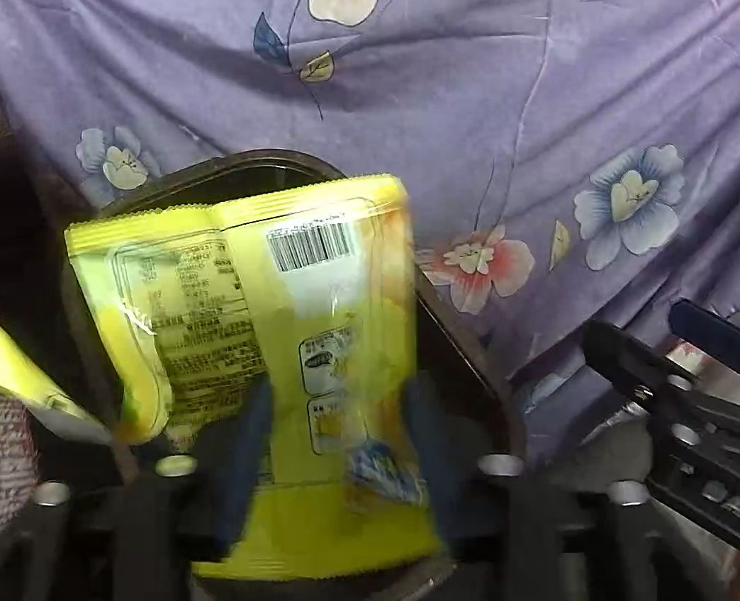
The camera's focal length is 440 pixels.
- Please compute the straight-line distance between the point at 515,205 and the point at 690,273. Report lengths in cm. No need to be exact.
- 18 centimeters.
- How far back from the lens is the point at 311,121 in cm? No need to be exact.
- 41 centimeters.
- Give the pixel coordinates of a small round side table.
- Not in the image.
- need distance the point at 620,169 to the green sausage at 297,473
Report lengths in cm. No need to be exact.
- Not visible.
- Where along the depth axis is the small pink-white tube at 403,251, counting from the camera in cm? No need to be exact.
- No small pink-white tube in view.
